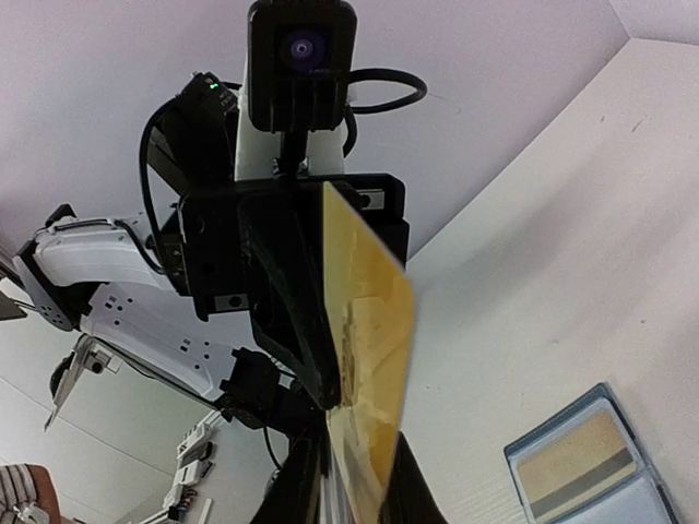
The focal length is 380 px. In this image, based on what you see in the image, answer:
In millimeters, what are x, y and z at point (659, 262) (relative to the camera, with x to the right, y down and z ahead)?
(283, 0, 252)

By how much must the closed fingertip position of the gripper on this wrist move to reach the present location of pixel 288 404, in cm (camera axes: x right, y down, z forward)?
(-7.1, 13.9, 38.7)

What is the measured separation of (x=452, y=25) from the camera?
43.8cm

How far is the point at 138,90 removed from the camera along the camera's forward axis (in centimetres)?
44.6

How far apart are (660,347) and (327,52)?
307 millimetres

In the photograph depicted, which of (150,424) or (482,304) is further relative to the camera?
(150,424)

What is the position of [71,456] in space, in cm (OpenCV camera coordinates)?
(-142.7, 102.4, 144.5)

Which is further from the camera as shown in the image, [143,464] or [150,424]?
[143,464]

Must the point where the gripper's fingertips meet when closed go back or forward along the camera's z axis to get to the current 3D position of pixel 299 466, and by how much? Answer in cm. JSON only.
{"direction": "back", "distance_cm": 1.7}

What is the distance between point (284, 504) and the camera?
0.06 metres

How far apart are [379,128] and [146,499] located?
2244mm

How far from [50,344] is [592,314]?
5.085ft

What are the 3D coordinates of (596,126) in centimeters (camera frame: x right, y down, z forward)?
(34.3, -18.4, 40.3)

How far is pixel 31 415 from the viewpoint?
4.210 ft

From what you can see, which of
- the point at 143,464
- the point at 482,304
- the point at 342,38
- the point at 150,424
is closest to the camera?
the point at 342,38

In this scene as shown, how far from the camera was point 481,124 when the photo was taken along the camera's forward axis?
50.6 centimetres

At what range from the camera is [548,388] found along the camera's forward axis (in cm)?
28.5

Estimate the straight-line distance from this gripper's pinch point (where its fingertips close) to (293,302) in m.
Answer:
0.04

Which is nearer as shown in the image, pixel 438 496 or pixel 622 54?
pixel 438 496

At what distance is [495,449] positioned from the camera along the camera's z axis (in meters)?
0.29

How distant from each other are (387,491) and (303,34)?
13.2 cm

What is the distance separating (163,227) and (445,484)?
33.6 centimetres

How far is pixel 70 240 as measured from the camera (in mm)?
292

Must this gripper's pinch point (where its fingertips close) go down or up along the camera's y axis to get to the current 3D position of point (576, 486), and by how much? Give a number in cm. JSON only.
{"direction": "down", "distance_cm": 11.0}

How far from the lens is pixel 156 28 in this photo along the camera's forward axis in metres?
0.41

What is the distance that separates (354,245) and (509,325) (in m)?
0.34

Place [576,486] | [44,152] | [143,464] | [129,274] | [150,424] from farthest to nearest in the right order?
1. [143,464]
2. [150,424]
3. [44,152]
4. [129,274]
5. [576,486]
